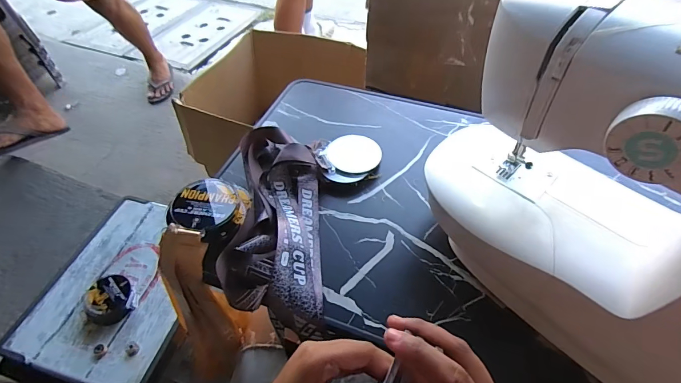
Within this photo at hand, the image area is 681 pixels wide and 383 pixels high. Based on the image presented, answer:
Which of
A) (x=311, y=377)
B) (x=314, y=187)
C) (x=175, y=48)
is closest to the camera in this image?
(x=311, y=377)

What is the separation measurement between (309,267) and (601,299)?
0.272 m

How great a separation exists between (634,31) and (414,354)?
23.6 centimetres

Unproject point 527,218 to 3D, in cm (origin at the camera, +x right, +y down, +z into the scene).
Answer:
(18.1, 2.6, 36.2)

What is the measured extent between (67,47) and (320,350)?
219.0 centimetres

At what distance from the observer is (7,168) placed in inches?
47.38

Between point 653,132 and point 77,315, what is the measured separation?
0.884 metres

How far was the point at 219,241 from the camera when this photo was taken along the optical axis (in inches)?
16.90

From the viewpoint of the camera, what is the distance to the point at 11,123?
1121 mm

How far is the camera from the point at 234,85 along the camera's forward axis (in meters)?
1.250

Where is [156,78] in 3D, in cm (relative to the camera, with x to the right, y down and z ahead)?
(-87.3, -53.4, 176.4)

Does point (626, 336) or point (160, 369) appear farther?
point (160, 369)

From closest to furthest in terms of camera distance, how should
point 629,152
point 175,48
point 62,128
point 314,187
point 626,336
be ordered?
point 629,152
point 626,336
point 314,187
point 62,128
point 175,48

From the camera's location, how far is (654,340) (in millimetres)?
286

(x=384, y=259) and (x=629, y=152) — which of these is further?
(x=384, y=259)

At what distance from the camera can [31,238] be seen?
3.538ft

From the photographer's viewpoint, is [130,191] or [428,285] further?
[130,191]

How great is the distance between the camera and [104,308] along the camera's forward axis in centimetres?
68.6

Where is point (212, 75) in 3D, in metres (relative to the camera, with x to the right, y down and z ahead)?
(-0.402, -0.364, 1.172)

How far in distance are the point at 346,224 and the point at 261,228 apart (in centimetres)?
10.4

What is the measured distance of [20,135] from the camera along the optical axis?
114.8 centimetres

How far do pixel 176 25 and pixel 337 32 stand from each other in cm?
109.8

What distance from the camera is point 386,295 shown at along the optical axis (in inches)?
15.89
